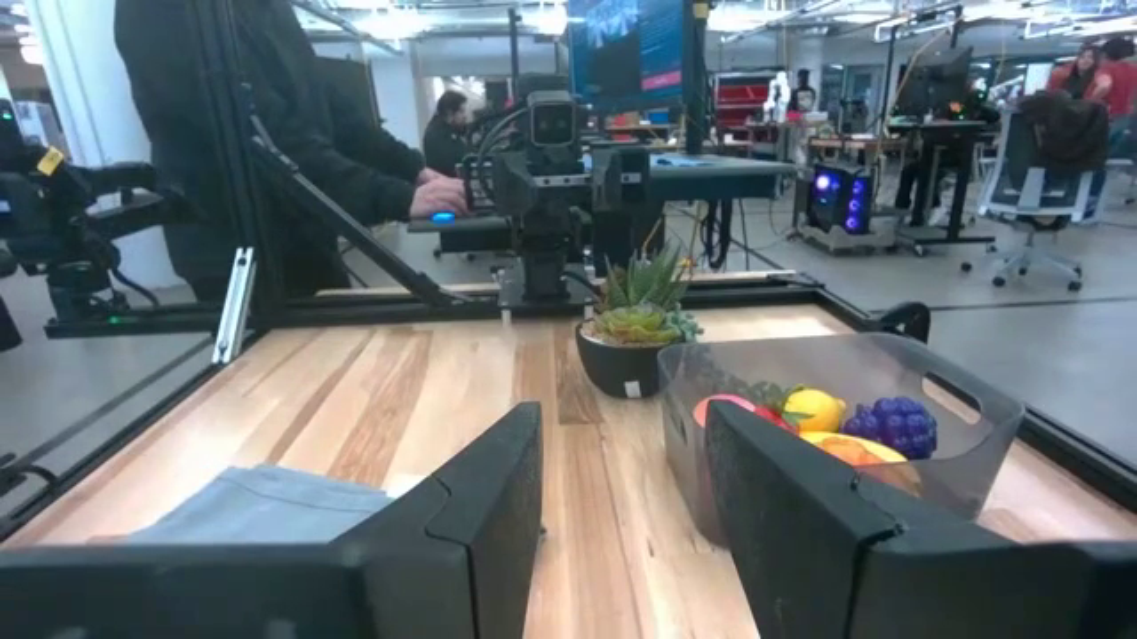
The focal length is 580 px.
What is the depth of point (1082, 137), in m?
3.339
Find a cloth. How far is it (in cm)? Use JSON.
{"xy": [267, 504], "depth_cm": 38.2}
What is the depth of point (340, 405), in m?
0.536
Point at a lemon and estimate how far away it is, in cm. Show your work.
Position in the image: (811, 402)
Edge pixels: (786, 402), (839, 420)
Size in pixels = √((839 - 786)² + (420 - 402)²) = 56 px
Actual size ≈ 3.9 cm
Distance = focal length · actual size / size in pixels = 580 · 3.9 / 56 = 40.4 cm
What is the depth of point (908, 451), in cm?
38.1
